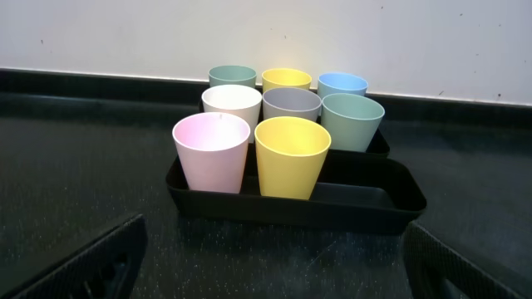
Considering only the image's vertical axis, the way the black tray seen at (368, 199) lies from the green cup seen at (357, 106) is down.
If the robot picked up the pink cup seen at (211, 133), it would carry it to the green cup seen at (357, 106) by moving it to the right in the frame.
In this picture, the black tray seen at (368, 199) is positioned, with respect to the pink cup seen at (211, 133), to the right.
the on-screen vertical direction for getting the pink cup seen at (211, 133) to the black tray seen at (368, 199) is down
